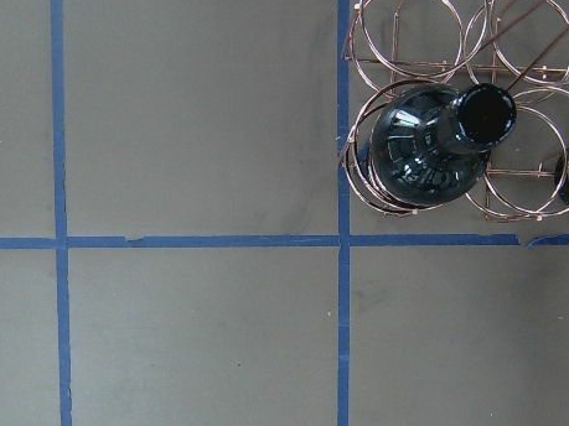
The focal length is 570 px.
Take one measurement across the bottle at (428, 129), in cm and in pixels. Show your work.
Physical size ~ 6.7 cm
Edge pixels: (389, 104), (485, 167)
Size in pixels = sqrt((485 - 389)**2 + (167 - 104)**2) = 115 px
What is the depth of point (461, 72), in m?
0.497
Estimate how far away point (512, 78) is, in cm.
49.8
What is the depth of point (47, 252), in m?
0.496
